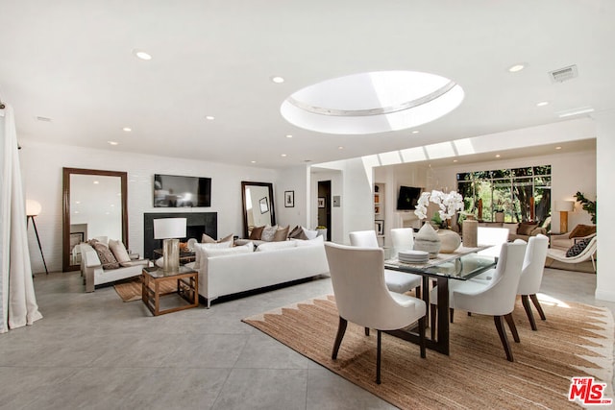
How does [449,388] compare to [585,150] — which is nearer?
[449,388]

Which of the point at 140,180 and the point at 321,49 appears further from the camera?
the point at 140,180

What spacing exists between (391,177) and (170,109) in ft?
25.2

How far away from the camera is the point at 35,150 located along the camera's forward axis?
5.35 metres

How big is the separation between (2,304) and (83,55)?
2.65 metres

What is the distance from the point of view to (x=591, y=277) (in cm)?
489

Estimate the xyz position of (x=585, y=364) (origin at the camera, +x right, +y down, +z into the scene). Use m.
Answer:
(2.18, 1.25, 2.23)

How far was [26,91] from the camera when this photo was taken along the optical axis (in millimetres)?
2947

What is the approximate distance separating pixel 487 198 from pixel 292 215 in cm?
691

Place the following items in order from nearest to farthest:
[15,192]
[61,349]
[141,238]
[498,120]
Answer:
[61,349] → [15,192] → [498,120] → [141,238]

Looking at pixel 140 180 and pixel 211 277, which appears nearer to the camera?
pixel 211 277

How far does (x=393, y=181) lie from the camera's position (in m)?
9.74

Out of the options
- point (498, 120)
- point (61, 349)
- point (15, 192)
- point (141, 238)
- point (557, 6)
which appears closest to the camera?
point (557, 6)

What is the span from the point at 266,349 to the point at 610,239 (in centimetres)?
454

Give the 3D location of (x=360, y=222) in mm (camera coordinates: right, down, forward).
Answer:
(1656, 537, 8844)

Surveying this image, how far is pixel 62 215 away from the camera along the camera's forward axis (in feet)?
18.2

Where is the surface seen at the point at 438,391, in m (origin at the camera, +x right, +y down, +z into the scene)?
(0.89, 1.26, 1.93)

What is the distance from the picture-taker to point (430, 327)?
2.85 m

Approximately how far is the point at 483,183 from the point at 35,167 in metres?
12.3

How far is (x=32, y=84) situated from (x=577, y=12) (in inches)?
176

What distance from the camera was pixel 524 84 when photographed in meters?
2.81

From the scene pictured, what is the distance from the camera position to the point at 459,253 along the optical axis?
314 centimetres

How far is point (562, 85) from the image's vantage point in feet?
9.36
